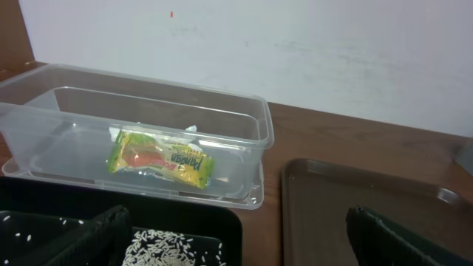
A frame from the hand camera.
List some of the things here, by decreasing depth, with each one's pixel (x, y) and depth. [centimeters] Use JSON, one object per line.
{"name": "brown tray", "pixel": [317, 196], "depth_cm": 34.3}
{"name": "green snack packet", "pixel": [136, 152], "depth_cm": 27.2}
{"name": "black tray", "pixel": [212, 225], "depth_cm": 25.6}
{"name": "clear plastic container", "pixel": [56, 120], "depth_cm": 24.6}

